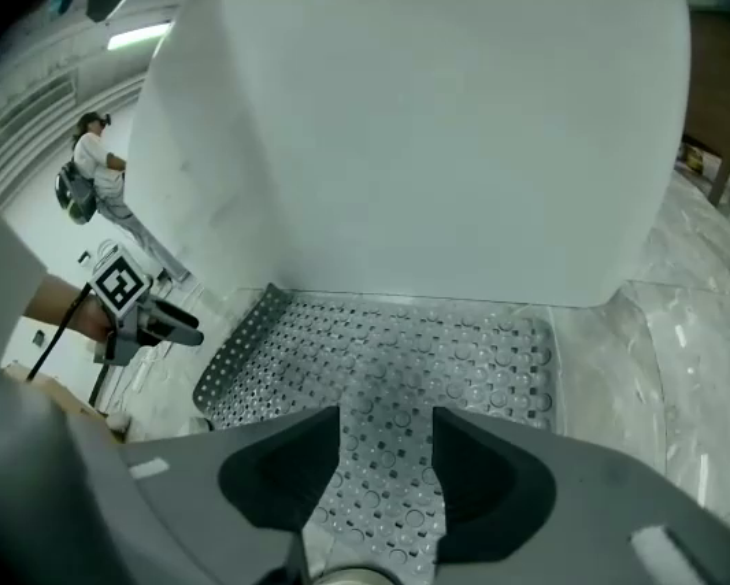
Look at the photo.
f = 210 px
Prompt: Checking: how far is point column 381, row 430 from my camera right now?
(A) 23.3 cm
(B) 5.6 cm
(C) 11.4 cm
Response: (A) 23.3 cm

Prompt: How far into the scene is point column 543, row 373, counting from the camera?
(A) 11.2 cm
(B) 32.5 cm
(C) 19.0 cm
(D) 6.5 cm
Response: (C) 19.0 cm

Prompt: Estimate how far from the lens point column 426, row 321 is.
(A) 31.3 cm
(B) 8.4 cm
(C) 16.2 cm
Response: (A) 31.3 cm

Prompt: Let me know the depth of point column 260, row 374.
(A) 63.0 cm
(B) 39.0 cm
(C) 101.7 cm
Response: (B) 39.0 cm

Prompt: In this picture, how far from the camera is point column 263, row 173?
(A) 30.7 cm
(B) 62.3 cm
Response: (A) 30.7 cm

